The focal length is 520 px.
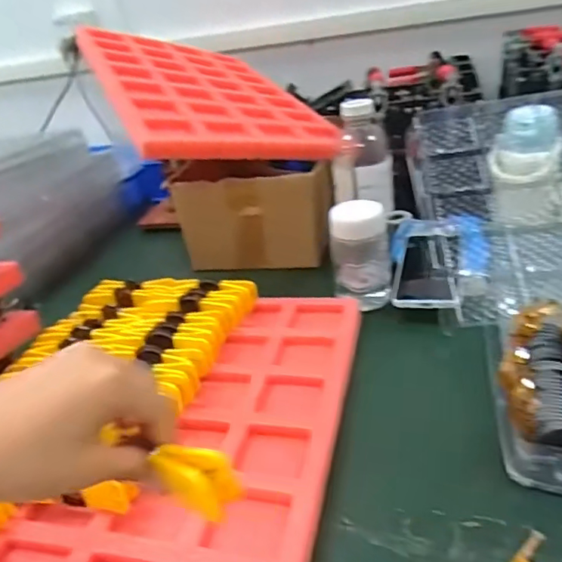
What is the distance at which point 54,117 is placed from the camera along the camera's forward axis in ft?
4.047

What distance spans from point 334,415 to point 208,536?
156mm

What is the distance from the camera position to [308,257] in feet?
2.576

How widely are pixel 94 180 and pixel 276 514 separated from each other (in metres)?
0.762

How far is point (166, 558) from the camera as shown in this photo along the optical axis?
381mm

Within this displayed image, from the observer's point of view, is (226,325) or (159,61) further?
(159,61)

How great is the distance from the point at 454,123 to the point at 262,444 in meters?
0.485

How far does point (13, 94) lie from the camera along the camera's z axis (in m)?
1.659

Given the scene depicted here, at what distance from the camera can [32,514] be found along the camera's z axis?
43.0 cm

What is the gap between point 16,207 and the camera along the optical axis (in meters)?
0.815

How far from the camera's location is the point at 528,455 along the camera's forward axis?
411 millimetres

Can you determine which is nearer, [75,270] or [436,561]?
[436,561]

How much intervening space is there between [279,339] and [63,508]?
10.77 inches

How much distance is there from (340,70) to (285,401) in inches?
34.43

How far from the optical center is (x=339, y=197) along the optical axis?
711 millimetres

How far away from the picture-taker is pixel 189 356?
54.2 cm

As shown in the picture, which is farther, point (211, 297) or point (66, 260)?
point (66, 260)

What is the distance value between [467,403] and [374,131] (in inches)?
14.61

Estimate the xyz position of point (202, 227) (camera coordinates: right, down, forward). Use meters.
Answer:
(-0.123, -0.083, 0.806)

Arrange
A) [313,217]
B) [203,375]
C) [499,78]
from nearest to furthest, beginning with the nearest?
[203,375], [313,217], [499,78]

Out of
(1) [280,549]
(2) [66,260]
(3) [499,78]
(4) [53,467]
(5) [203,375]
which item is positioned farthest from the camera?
(3) [499,78]

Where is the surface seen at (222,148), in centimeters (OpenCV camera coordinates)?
(-7.7, -17.3, 67.8)

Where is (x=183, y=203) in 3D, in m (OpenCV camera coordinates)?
(-0.149, -0.118, 0.790)
